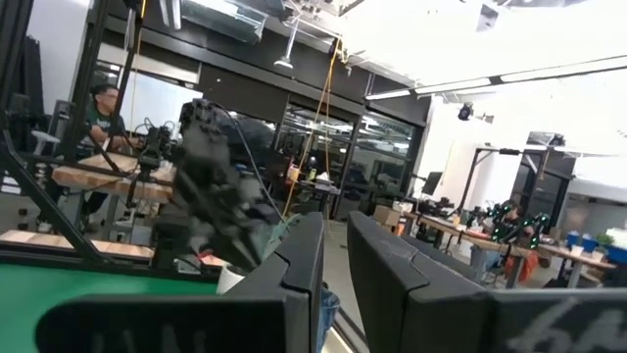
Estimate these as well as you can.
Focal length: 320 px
- point <31, 294> camera depth: 54cm
- farther target (point <409, 204>, point <399, 165>): Point <399, 165>
- point <156, 73> depth: 342cm
